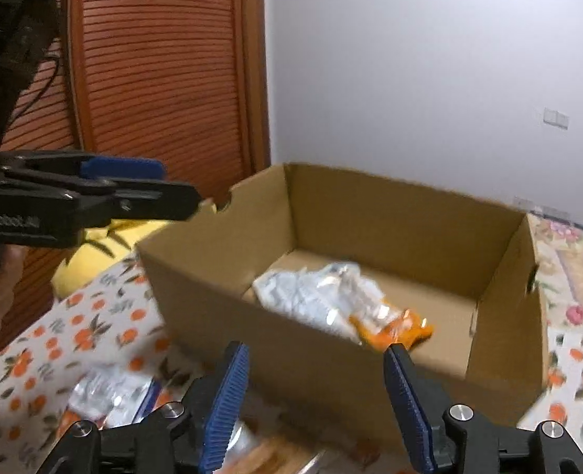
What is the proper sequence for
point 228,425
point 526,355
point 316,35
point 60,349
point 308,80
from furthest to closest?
point 308,80, point 316,35, point 60,349, point 526,355, point 228,425

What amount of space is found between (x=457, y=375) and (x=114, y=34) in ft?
3.35

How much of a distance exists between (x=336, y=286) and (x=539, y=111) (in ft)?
6.15

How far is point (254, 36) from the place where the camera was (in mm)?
1866

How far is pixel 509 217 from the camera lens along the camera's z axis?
0.920ft

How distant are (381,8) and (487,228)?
190.7 centimetres

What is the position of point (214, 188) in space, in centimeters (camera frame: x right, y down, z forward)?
(-30.1, -18.9, 122.5)

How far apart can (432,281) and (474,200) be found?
0.11 m

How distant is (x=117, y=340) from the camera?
1.033 ft

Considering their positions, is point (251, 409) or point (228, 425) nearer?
point (228, 425)

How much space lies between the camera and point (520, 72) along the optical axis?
1.32 metres

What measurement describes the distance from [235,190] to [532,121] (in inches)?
75.32

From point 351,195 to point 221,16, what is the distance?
41.40 inches

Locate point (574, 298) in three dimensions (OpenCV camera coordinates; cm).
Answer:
(81.6, 16.0, 65.5)

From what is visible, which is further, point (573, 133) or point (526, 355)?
point (573, 133)

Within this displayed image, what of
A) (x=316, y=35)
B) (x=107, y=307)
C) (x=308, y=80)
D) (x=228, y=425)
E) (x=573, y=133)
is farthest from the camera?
(x=308, y=80)

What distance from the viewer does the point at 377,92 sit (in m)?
1.85

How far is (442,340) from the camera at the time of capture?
28.9cm

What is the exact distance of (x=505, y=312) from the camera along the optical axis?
0.22m

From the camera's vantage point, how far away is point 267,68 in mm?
2136

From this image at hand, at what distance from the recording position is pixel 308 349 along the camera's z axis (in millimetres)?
177

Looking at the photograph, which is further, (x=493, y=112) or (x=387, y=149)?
(x=387, y=149)

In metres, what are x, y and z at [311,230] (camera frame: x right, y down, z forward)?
(0.026, -0.009, 0.432)
